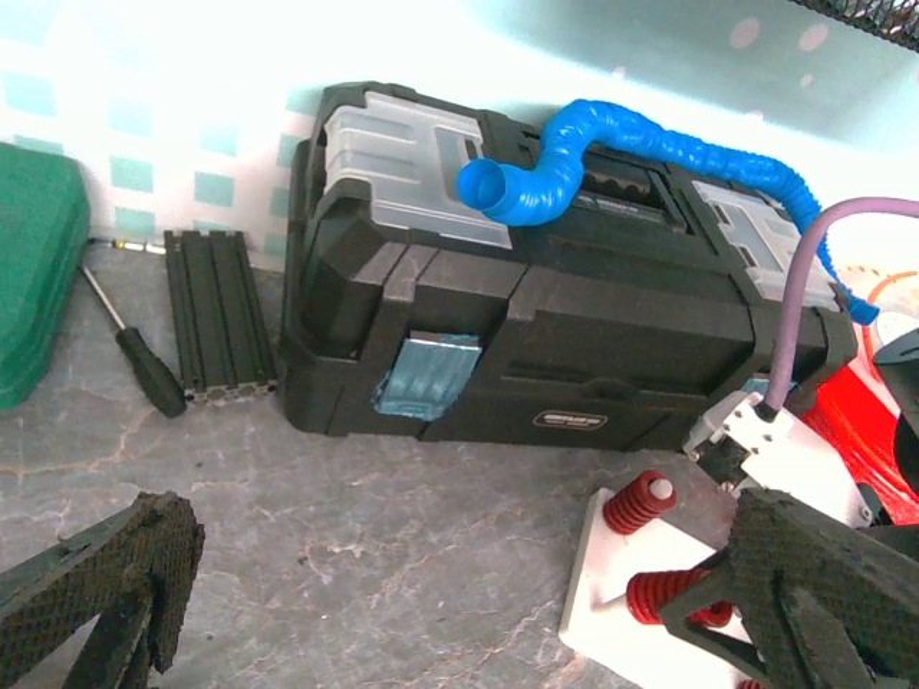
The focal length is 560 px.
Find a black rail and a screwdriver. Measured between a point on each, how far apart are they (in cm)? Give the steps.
Black rail: at (218, 309), depth ≈ 42.1 cm
Screwdriver: at (137, 352), depth ≈ 37.9 cm
Gap in the image plane ≈ 5.0 cm
Depth gap = 42.1 - 37.9 = 4.2 cm
Straight-line distance = √(gap in the image plane² + depth gap²) = √(5.0² + 4.2²) = 6.5 cm
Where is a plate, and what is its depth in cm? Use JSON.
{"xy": [606, 629], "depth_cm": 37.4}
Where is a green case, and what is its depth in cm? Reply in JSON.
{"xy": [29, 273], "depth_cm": 34.3}
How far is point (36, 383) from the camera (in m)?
0.351
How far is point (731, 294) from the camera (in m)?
0.371
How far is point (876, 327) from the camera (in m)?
0.546
